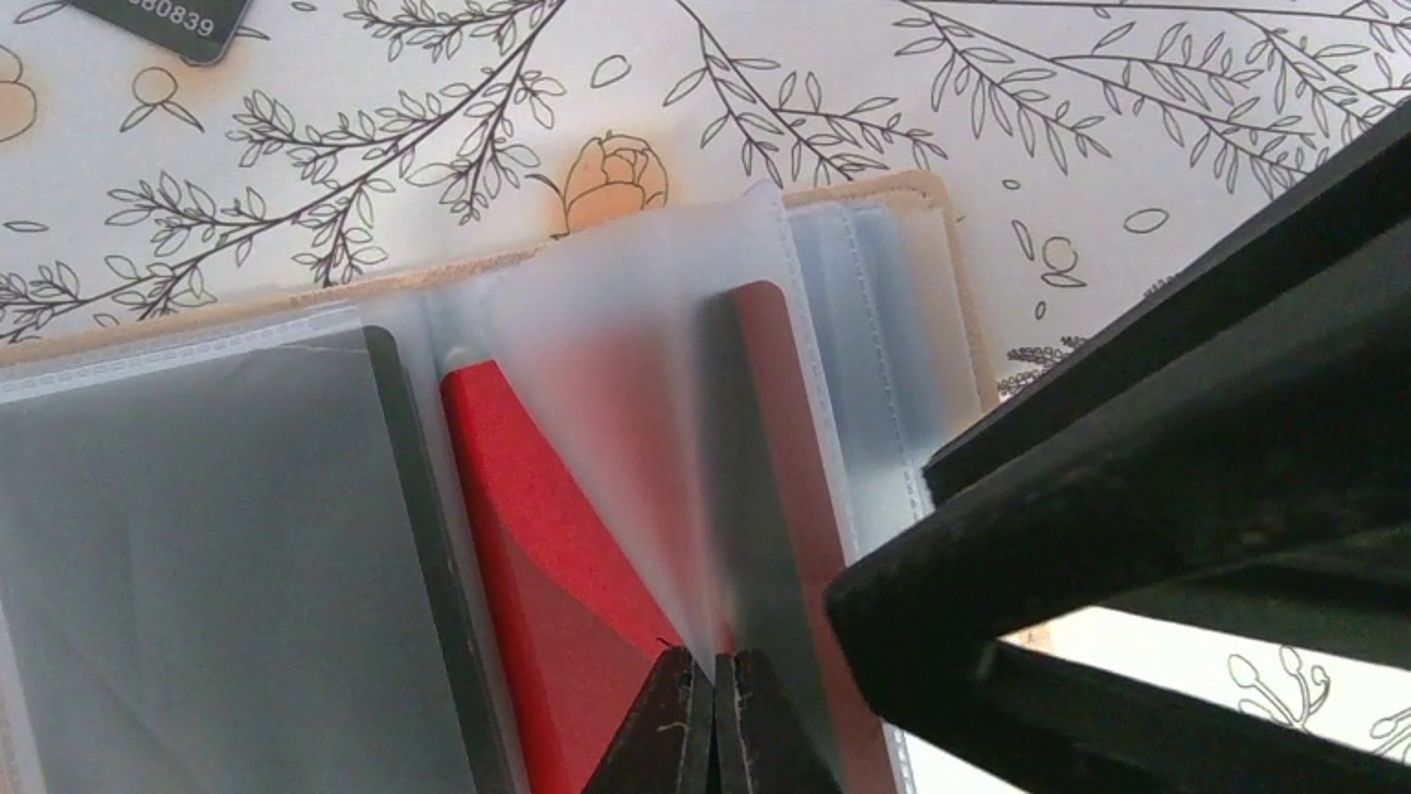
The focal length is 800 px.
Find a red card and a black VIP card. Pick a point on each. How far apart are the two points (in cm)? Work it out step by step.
Red card: at (581, 625), depth ≈ 10.9 cm
Black VIP card: at (175, 2), depth ≈ 12.0 cm
Difference across the image ≈ 11.2 cm
Depth difference = 12.0 - 10.9 = 1.1 cm
Distance = √(difference across the image² + depth difference²) = √(11.2² + 1.1²) = 11.3 cm
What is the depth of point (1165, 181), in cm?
13.2
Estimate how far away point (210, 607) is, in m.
0.104
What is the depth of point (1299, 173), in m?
0.134
